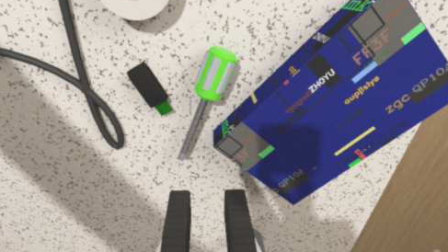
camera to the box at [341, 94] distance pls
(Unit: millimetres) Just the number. 193
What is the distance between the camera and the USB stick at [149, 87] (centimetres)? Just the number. 19.9
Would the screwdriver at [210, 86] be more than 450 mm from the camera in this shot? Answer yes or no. No
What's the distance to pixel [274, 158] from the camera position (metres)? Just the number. 0.221
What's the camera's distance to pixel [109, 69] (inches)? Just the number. 7.8
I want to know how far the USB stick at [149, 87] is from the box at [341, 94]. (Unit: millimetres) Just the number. 155
